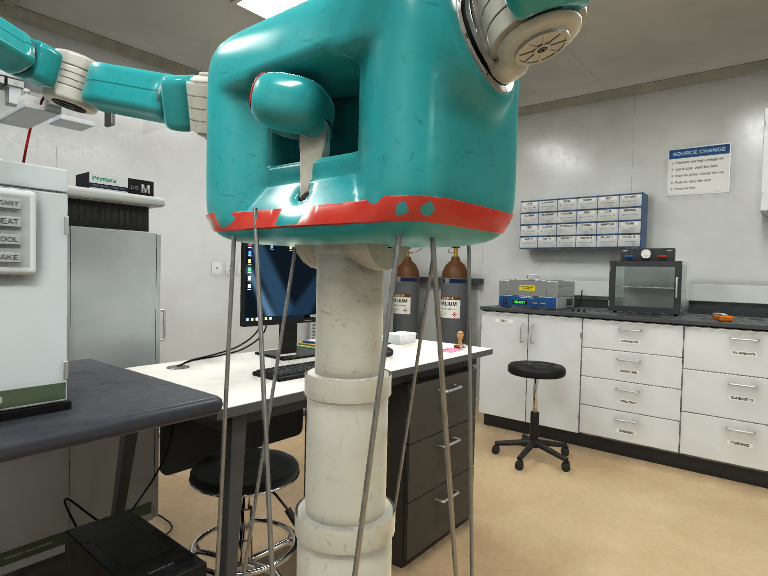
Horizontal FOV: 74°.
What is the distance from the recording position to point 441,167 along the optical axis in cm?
53.3

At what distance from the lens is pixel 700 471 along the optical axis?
2842mm

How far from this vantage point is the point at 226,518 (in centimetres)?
124.9

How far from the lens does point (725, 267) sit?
324.4cm

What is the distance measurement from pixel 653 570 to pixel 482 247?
2805 millimetres

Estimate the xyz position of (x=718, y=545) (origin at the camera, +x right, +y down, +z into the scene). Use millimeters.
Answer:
(1366, 1051, 2074)

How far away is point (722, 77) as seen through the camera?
324.0cm

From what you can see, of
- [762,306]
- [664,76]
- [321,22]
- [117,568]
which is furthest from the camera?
[664,76]

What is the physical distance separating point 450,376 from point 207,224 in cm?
232.1

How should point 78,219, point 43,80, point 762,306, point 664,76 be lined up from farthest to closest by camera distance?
point 664,76
point 762,306
point 78,219
point 43,80

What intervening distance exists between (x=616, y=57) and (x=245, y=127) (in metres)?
3.090

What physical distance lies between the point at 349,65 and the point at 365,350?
36.8 cm

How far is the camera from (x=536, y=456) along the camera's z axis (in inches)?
120.00

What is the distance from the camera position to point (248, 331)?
3.908 meters

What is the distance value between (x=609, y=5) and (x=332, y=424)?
267.3 cm

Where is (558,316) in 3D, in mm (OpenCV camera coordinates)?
(1121, 183, 3262)

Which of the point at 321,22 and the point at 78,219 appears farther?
the point at 78,219

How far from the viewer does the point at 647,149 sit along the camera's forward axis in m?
3.519

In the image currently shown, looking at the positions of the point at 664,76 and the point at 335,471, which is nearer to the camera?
the point at 335,471

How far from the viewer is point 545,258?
3.976m

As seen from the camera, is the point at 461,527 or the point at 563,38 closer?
the point at 563,38

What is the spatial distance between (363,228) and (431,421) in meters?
1.499

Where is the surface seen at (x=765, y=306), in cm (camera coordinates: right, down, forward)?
(234.2, 11.4, 311.8)
